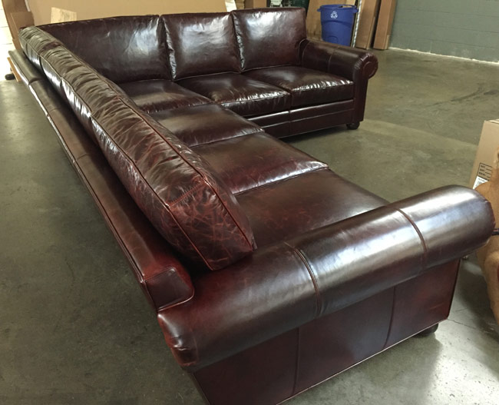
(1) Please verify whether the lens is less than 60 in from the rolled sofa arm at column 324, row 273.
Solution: No
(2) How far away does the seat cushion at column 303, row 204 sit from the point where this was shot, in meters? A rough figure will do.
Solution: 2.60 m
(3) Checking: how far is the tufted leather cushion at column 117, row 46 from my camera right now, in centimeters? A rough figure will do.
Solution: 424 cm
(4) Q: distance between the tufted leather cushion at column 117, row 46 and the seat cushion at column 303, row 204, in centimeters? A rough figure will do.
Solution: 219 cm
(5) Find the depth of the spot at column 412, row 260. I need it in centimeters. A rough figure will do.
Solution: 217 cm
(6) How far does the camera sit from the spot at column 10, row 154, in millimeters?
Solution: 4441 mm
